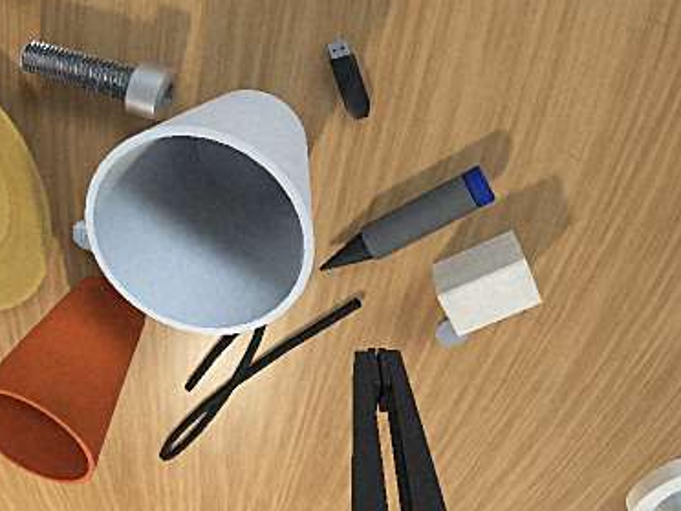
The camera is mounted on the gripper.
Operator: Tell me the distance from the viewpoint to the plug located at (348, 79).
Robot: 21.2 cm
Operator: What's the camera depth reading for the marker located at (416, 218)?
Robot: 23.3 cm
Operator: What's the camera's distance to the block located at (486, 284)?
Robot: 23.5 cm
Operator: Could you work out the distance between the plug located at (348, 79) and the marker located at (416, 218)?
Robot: 6.9 cm
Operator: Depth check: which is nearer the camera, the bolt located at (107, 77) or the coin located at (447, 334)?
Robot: the bolt
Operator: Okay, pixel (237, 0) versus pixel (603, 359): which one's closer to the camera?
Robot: pixel (237, 0)
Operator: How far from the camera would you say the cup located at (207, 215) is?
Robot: 22.6 cm
